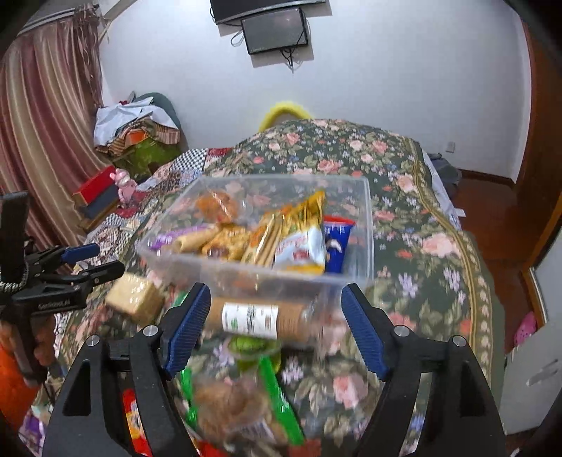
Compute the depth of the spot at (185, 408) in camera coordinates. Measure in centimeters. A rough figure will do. about 15 centimeters
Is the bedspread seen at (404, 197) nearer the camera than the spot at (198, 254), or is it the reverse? the spot at (198, 254)
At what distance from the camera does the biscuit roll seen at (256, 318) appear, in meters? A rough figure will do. about 0.17 meters
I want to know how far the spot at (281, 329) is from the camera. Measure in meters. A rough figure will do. about 0.16 meters
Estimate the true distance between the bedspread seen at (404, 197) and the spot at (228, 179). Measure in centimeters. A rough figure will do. about 37 centimeters
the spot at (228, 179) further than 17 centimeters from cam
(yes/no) yes
